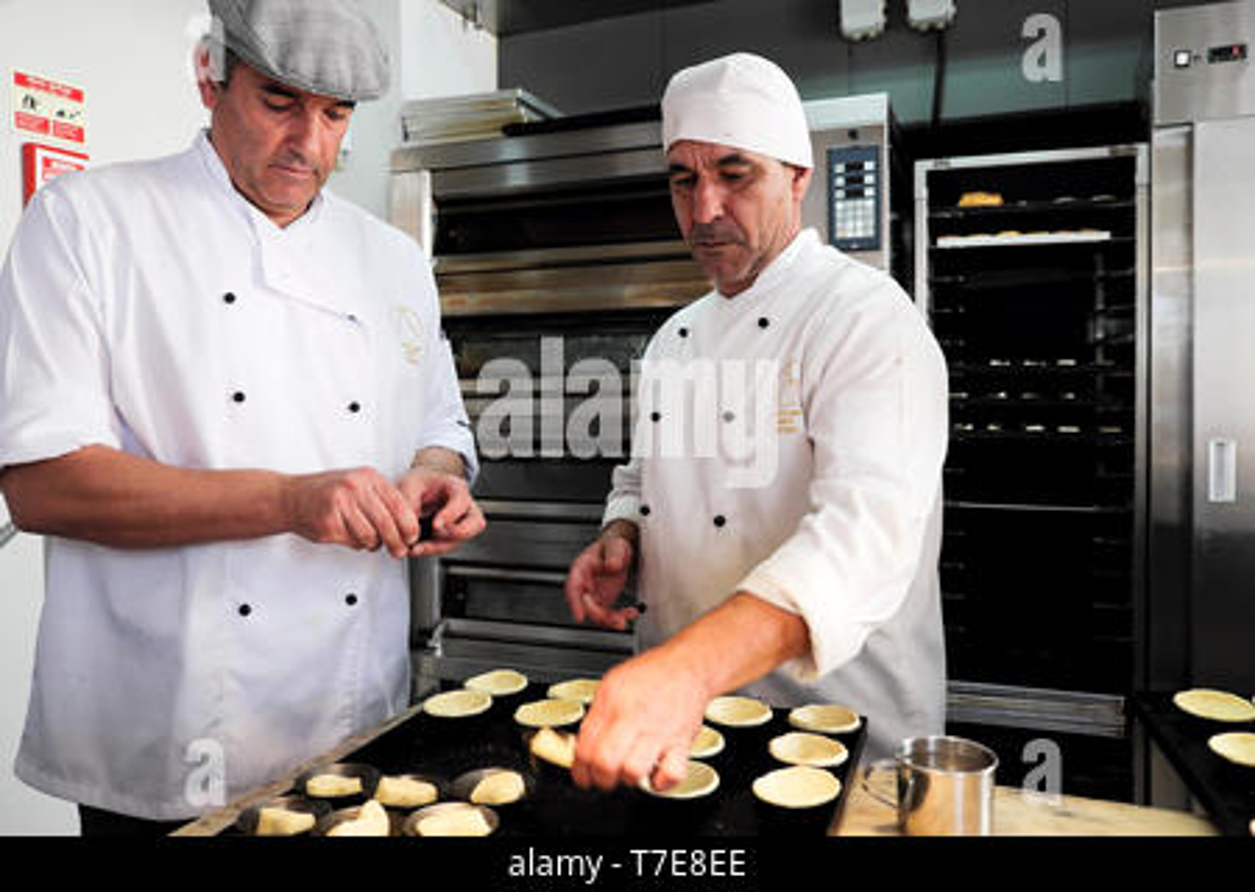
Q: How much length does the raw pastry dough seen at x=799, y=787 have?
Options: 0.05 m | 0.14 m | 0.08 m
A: 0.08 m
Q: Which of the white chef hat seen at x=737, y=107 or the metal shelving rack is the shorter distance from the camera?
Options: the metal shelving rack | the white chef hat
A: the white chef hat
